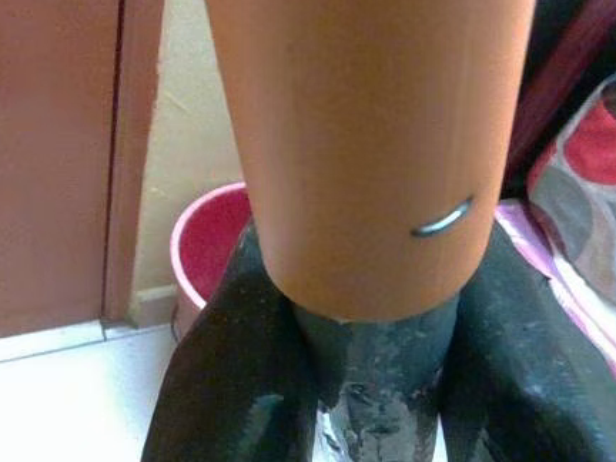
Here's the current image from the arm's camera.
Q: Tell me the distance between the camera and the spot at (x=514, y=380). (in cm)
A: 5.9 cm
Q: Tell me the distance between the camera and the spot at (x=335, y=438). (in cm)
A: 8.2 cm
Q: Tell me the distance between the camera and the spot at (x=133, y=6). (in cm)
A: 55.4 cm
